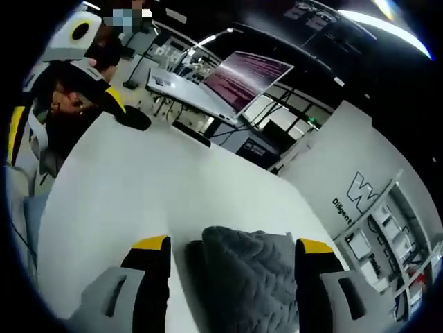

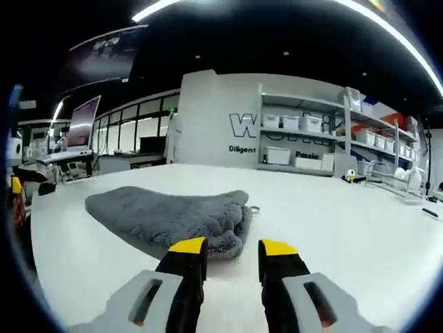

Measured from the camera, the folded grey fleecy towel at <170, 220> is 0.19 metres away.
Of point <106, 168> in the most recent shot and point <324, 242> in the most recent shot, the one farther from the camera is point <106, 168> in the most recent shot.
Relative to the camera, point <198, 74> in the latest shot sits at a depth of 2.66 metres.
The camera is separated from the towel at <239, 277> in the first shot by 0.12 metres.
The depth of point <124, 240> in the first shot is 0.12 metres.
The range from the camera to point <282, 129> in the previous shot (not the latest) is 3.40 metres.
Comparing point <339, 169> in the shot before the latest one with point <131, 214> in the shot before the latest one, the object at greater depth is point <339, 169> in the shot before the latest one.
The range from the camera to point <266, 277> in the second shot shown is 0.06 metres.
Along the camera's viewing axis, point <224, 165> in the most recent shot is 2.93 metres out.
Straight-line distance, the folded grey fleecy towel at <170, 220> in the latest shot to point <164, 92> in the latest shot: 4.55 metres.
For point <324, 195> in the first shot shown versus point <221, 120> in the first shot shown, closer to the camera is point <221, 120> in the first shot shown.
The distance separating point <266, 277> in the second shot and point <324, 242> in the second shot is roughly 0.21 metres.
